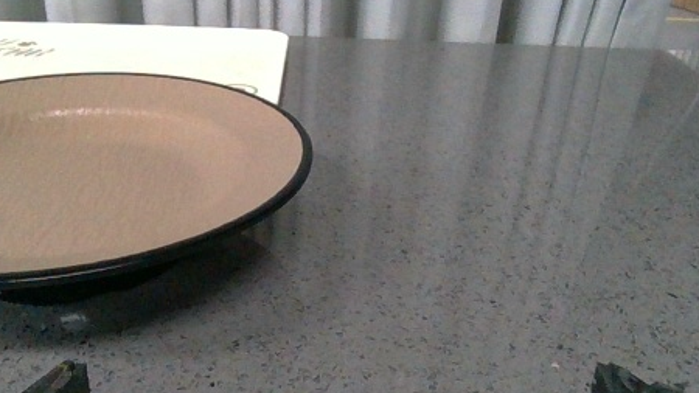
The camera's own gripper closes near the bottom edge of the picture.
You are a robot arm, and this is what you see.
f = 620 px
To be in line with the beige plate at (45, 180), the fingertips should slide 12.4 centimeters left.
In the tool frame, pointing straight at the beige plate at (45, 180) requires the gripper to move down.
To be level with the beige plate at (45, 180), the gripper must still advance 20.5 centimeters.
